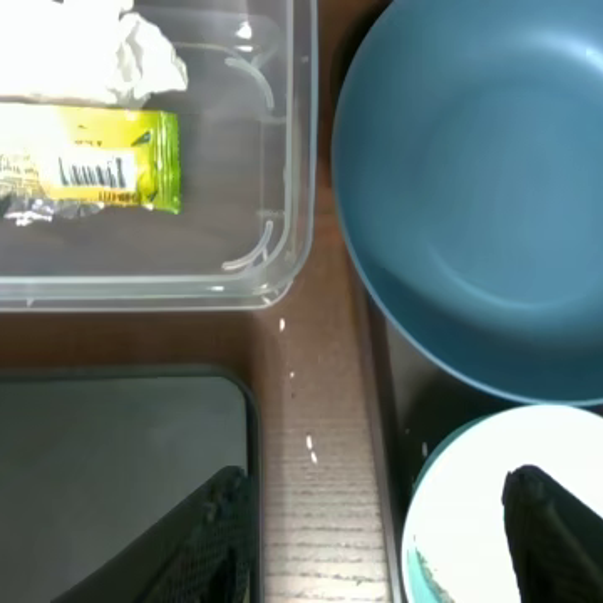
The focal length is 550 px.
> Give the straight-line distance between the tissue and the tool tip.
~220 millimetres
